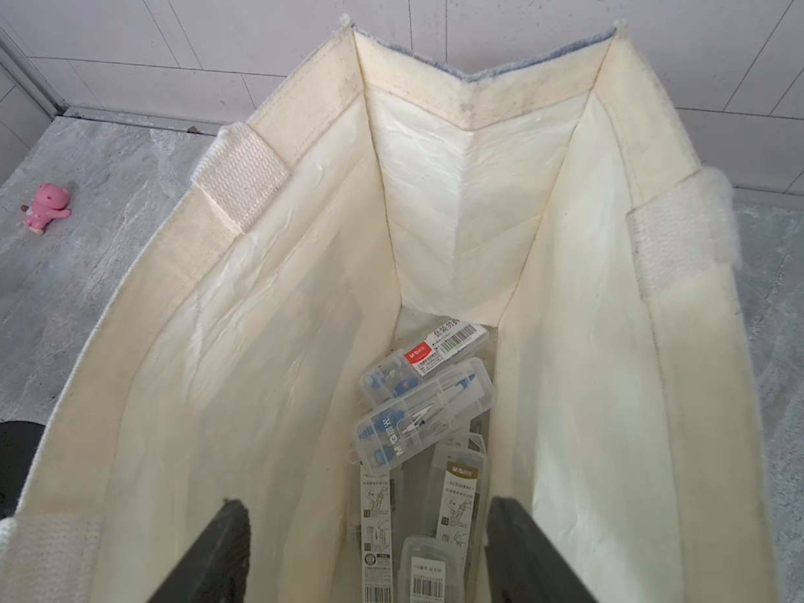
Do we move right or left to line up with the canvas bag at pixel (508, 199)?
Right.
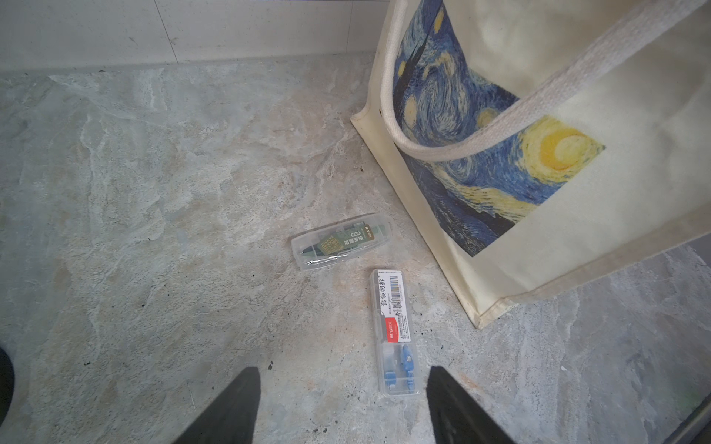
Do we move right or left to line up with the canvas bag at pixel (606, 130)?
Right.
